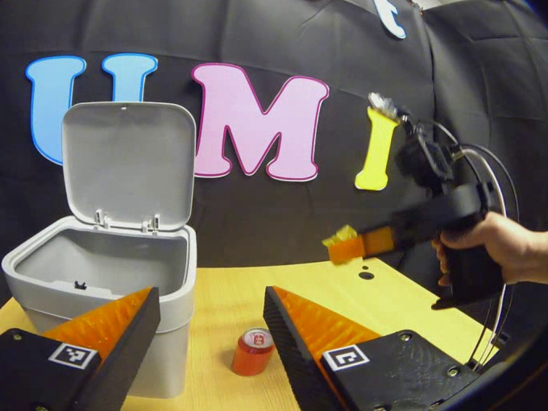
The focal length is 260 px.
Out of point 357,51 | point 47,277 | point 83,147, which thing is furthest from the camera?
point 357,51

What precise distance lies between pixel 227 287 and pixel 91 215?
442 mm

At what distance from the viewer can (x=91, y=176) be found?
292 mm

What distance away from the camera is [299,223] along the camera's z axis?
0.751 metres

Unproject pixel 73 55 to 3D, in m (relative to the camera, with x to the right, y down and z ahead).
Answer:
(-0.437, -0.395, 0.357)

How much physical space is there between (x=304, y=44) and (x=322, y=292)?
0.763 metres

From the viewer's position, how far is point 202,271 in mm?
718

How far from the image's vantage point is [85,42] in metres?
0.356

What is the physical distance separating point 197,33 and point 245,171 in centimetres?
41.1

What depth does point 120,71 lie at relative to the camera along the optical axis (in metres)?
0.426

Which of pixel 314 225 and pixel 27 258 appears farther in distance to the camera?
pixel 314 225

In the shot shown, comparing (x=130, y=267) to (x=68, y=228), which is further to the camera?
(x=130, y=267)

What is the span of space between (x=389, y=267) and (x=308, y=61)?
801mm

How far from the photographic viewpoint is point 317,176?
70.6 centimetres

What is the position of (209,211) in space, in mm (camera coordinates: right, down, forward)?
(-163, 19, 644)

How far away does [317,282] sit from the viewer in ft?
2.432

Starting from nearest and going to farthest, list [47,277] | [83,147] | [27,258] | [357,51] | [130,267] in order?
[27,258] < [47,277] < [83,147] < [130,267] < [357,51]

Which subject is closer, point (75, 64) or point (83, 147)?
point (83, 147)

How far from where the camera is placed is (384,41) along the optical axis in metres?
0.641

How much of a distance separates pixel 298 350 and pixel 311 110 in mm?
643

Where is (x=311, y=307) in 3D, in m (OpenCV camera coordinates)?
(0.022, 0.060, 0.126)

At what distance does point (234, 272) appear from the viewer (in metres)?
0.736

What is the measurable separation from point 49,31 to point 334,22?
0.789 meters
